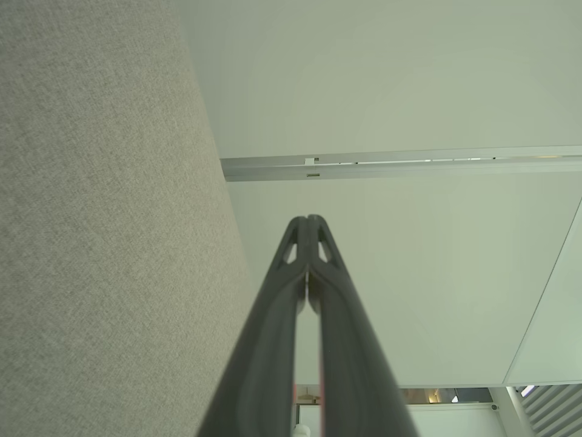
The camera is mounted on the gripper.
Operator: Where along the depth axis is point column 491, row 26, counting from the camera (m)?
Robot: 0.532 meters
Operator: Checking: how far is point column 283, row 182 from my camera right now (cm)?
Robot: 74.8 centimeters
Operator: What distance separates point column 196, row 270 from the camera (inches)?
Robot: 12.9 inches
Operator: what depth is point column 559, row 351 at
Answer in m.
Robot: 0.978 meters
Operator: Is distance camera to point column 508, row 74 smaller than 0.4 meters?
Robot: no
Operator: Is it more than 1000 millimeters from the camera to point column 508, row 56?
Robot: no
